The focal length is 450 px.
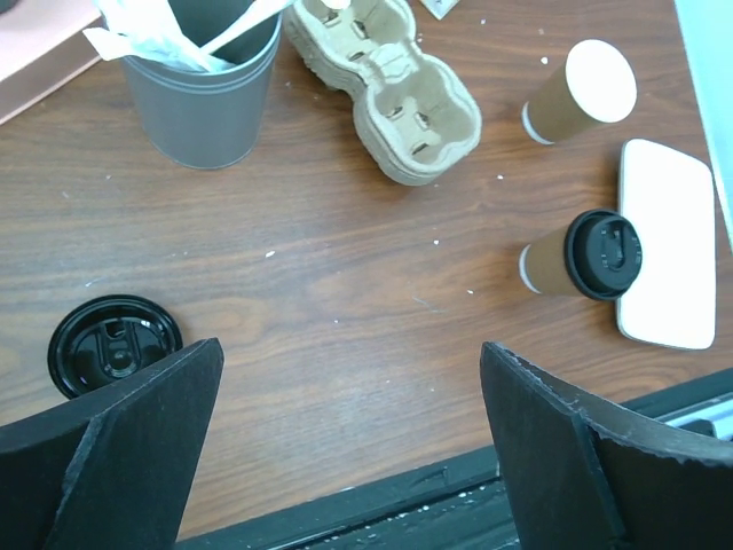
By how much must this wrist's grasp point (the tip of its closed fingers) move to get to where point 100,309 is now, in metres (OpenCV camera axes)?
(-0.202, 0.000, 0.192)

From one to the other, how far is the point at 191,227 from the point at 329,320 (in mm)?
150

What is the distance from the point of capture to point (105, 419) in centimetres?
8.4

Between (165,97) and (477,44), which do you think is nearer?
(165,97)

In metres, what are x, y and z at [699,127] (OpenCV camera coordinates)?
(0.472, -0.219, 0.641)

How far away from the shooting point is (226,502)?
1.240ft

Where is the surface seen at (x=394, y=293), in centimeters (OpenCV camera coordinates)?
(2.1, 1.5, 45.3)

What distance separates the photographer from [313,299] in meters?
0.425

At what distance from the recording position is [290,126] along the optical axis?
0.439m

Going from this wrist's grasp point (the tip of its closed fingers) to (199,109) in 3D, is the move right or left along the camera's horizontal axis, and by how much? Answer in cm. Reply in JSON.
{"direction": "left", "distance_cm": 11.0}

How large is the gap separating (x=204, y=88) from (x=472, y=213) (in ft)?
1.014

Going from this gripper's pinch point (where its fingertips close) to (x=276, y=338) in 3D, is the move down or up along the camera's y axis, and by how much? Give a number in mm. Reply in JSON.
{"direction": "down", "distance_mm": 30}

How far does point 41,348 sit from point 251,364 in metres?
0.163

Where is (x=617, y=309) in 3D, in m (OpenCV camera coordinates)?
(0.283, 0.036, 0.514)

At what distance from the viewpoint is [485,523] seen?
0.451m

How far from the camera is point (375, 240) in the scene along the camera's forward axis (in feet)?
1.486

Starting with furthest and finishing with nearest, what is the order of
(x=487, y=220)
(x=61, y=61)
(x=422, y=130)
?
1. (x=487, y=220)
2. (x=422, y=130)
3. (x=61, y=61)

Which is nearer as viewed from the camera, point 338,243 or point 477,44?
point 338,243

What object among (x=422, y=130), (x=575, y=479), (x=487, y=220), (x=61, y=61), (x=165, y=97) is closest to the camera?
(x=575, y=479)

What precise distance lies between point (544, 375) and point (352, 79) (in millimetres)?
357

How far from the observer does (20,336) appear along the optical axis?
0.346 meters

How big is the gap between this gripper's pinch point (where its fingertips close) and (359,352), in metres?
0.289

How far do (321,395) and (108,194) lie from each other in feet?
0.844

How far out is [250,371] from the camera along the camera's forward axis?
398mm

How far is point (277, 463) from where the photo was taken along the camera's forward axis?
0.396 m

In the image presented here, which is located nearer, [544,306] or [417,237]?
[417,237]

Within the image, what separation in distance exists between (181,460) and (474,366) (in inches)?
15.36
